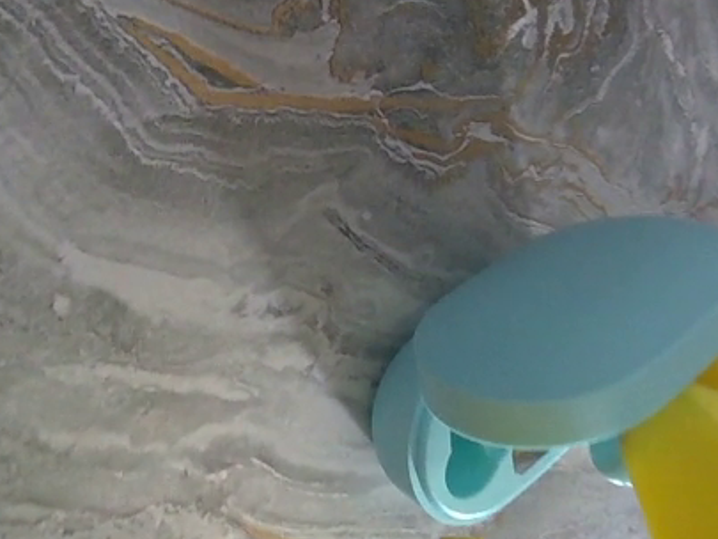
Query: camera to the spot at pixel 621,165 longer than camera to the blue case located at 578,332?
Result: Yes.
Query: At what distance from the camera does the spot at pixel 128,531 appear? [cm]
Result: 10.7 centimetres.
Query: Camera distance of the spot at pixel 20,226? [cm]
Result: 9.1 centimetres.
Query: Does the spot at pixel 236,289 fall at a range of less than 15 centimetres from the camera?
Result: Yes.
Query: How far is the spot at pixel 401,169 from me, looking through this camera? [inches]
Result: 5.0 inches.
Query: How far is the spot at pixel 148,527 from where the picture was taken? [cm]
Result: 10.9 centimetres.
